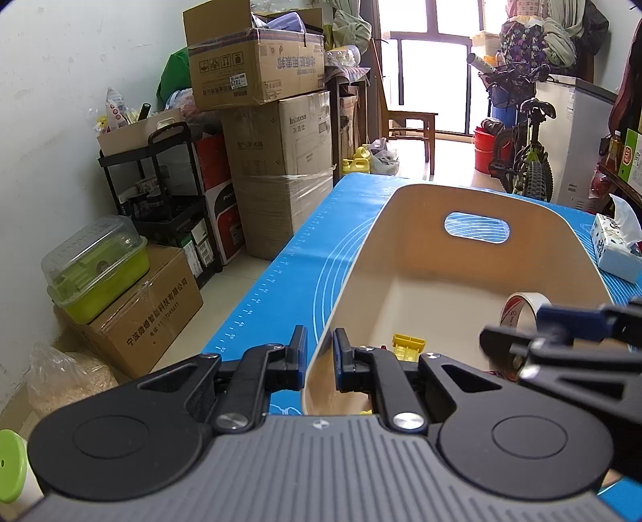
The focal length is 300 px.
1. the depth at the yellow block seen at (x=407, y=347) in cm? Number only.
24.2
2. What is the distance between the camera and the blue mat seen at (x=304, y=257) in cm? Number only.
41.6
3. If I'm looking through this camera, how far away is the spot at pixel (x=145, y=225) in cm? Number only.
86.9
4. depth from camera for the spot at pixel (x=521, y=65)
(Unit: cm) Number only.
97.7
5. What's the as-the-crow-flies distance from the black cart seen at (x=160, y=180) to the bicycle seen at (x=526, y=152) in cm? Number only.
124.7
